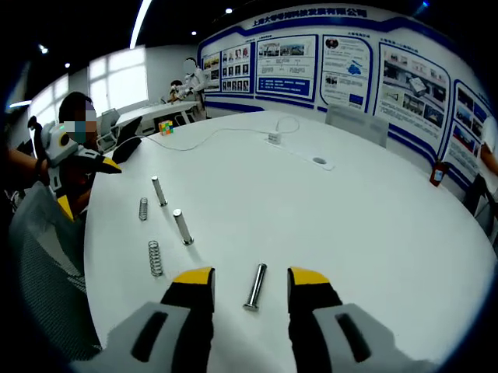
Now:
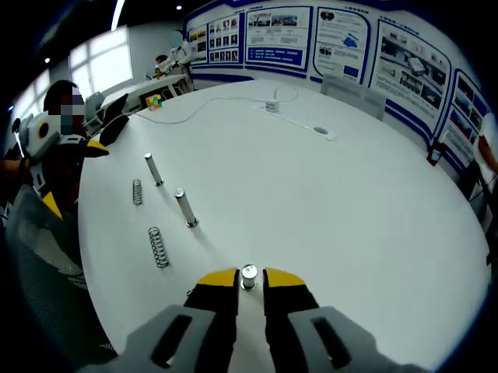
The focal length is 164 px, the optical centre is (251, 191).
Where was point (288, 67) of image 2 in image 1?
[296, 97]
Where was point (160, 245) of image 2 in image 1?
[157, 257]
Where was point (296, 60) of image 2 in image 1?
[304, 90]
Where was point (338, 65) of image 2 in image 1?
[344, 94]
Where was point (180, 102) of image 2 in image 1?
[189, 130]
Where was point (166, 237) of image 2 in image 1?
[163, 251]
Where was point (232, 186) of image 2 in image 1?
[228, 211]
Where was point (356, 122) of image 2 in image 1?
[358, 150]
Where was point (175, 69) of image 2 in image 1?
[189, 96]
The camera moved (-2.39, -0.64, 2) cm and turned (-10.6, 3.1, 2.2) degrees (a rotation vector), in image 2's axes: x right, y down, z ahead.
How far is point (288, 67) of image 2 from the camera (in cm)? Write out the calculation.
Match in image 1: (296, 97)
Lens distortion: too large to triangulate
Depth by eye ~ 176.0 cm
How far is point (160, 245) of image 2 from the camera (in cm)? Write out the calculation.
Match in image 1: (157, 257)
Lens distortion: too large to triangulate
Depth by eye ~ 17.3 cm
